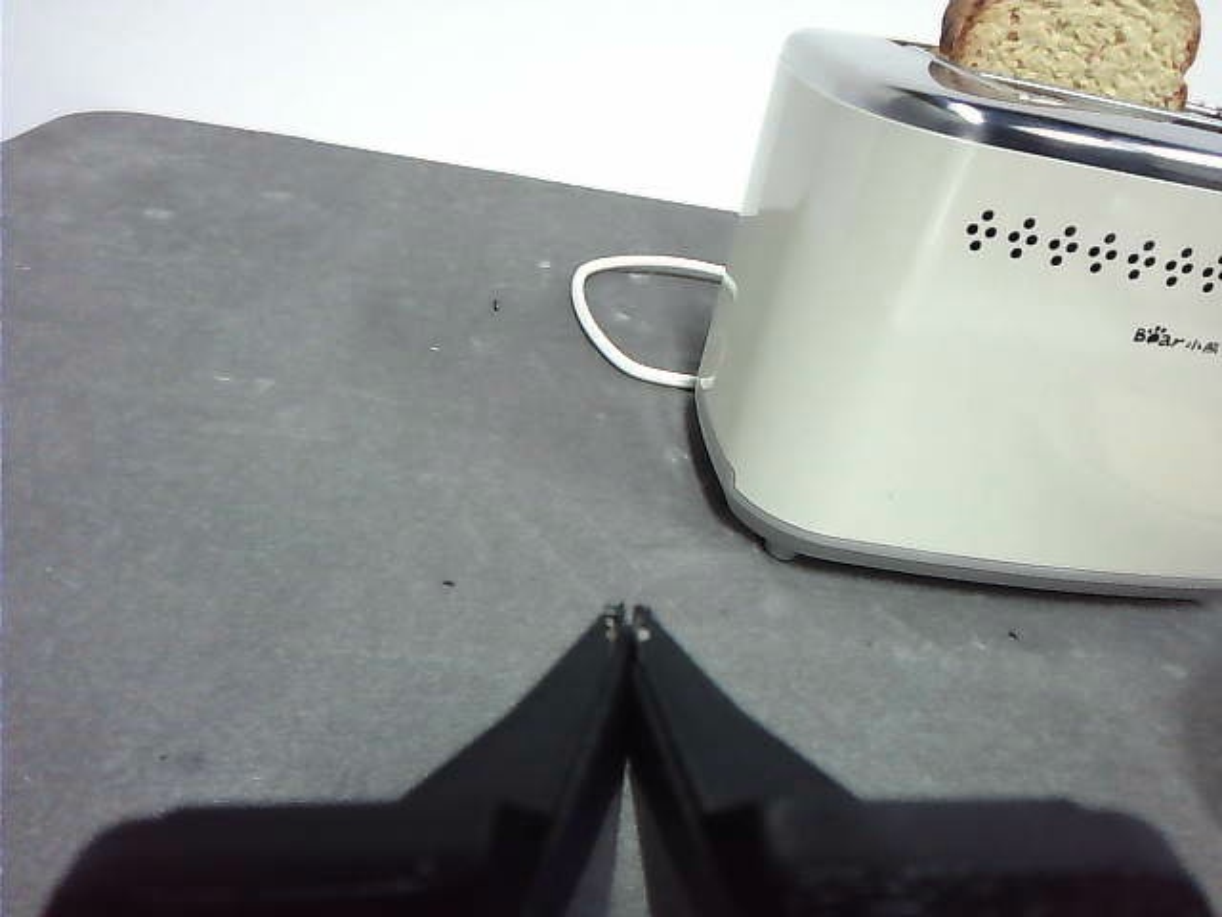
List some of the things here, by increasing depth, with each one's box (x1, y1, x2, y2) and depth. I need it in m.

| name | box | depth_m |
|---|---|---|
| white toaster | [695, 31, 1222, 594] | 0.283 |
| bread slice | [939, 0, 1201, 109] | 0.328 |

